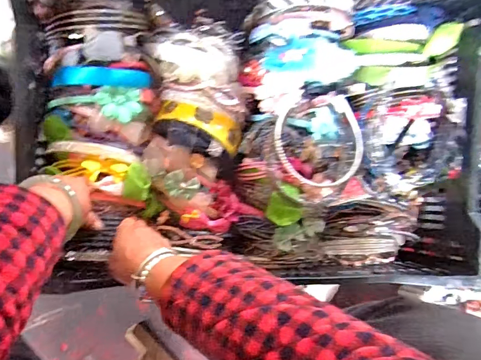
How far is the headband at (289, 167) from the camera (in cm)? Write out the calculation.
Edges: (322, 96), (322, 189)
Physical span ≈ 12.5 cm
Apparent span = 189 - 96 = 93 px
Focal length ≈ 390 px
Depth = focal length * physical span / apparent span = 390 * 12.5 / 93 = 52.4 cm
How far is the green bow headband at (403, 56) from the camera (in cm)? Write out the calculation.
Edges: (343, 45), (464, 28)
Physical span ≈ 17.1 cm
Apparent span = sqrt((464 - 343)^2 + (45 - 28)^2) = 122 px
Depth = focal length * physical span / apparent span = 390 * 17.1 / 122 = 54.7 cm
